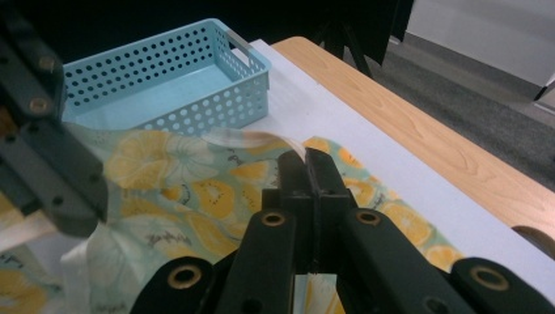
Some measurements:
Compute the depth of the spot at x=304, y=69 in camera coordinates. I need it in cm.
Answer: 54.4
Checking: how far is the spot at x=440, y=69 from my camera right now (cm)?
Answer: 150.1
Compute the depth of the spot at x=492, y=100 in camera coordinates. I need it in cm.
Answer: 131.9
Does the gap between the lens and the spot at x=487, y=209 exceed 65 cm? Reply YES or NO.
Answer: NO
